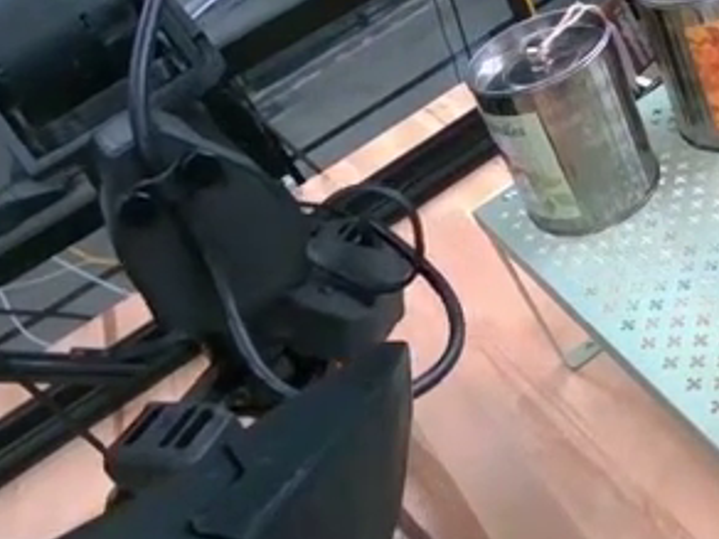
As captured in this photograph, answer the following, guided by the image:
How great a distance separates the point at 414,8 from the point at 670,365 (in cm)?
359.2

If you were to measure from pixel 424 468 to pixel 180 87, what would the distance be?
11.86 inches

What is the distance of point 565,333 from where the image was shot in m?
0.55

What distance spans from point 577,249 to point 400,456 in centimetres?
31.6

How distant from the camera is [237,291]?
30.5 cm

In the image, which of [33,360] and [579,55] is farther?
[33,360]

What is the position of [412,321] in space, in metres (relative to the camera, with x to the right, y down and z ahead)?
(0.045, 0.041, 0.653)

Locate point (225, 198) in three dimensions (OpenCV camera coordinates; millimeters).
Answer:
(-45, -26, 297)

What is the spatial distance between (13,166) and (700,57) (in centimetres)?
97.3

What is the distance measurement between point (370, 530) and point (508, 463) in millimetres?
428

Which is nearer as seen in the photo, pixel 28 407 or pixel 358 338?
pixel 358 338

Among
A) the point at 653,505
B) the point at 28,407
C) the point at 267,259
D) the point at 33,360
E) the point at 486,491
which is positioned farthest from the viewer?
the point at 28,407

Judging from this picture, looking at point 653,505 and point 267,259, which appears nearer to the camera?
point 267,259

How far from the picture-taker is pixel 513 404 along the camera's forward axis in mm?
529

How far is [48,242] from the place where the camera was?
108.5 cm

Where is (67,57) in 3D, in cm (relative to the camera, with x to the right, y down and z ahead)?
(-11.1, -8.3, 33.8)

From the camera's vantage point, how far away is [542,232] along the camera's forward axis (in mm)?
421

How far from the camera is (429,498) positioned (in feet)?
1.68

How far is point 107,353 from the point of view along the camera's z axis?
78.4 centimetres

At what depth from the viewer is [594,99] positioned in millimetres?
358

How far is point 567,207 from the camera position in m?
0.40

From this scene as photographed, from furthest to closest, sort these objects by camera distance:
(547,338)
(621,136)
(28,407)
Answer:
(28,407) > (547,338) > (621,136)

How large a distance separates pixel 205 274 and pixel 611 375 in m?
0.30
